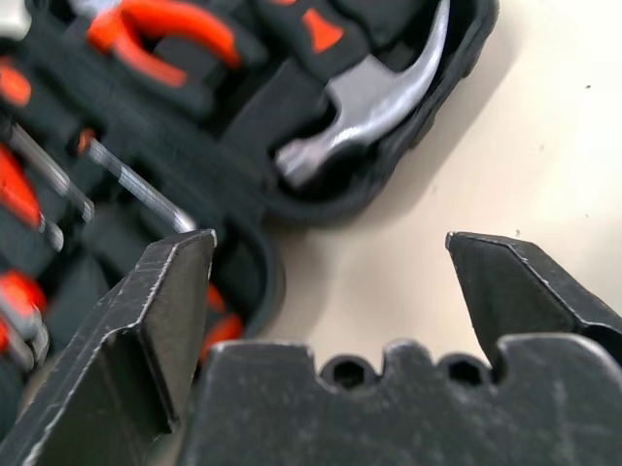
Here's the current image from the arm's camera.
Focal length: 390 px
Of the pair the spot at 166,416 and the spot at 178,112, the one farther out is the spot at 178,112.
The hammer located at 360,116 and the spot at 166,416 are 140 millimeters apart.
The direct distance between the spot at 341,32 and the spot at 336,94 works out to 30 millimeters.
The camera is separated from the spot at 31,366 by 171 millimeters.
